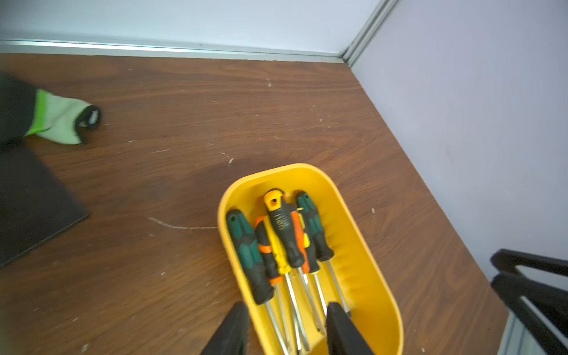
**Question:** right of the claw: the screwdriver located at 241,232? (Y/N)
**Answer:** N.

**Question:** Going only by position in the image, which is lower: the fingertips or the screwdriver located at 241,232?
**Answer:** The fingertips.

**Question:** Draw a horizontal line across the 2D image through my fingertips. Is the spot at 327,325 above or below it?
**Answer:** Below.

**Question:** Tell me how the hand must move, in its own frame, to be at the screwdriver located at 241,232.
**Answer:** Left by 0.050 meters / down by 0.057 meters / forward by 0.125 meters.

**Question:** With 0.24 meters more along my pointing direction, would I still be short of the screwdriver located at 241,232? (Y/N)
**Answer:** N.

